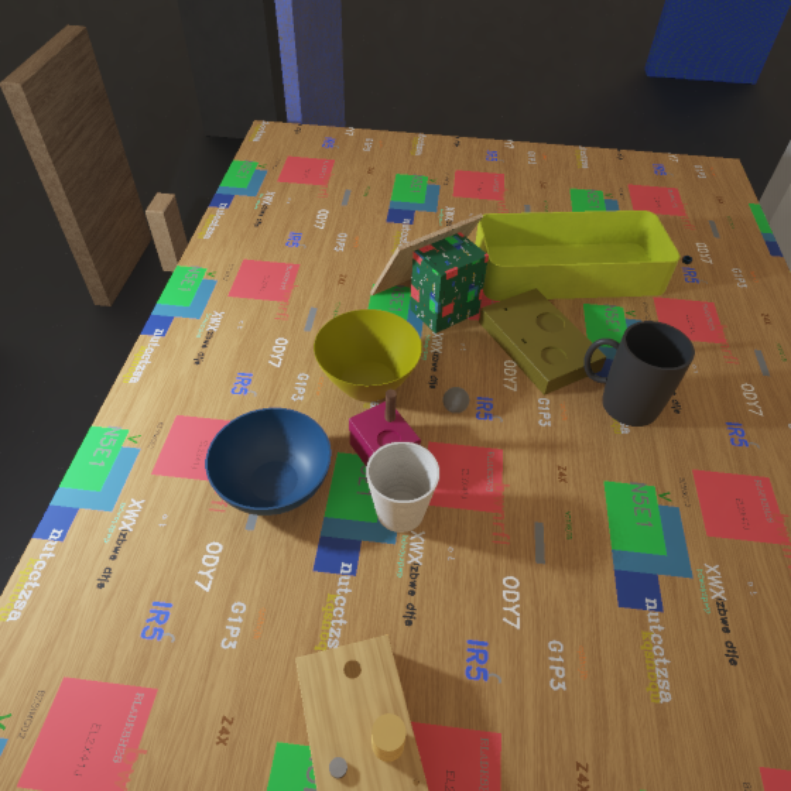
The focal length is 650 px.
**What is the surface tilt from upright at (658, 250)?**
0°

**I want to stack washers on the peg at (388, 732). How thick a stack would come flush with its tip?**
0.04 m

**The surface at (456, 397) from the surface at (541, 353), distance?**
0.18 m

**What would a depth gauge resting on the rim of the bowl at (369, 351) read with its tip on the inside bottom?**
0.08 m

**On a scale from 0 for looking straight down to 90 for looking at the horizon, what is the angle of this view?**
41°

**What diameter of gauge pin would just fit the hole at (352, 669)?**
0.02 m

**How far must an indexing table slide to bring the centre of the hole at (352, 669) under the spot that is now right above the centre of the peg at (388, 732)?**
0.08 m

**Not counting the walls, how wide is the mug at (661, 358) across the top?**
0.09 m

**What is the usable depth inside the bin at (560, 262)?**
0.07 m

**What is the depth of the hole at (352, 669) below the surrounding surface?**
0.01 m

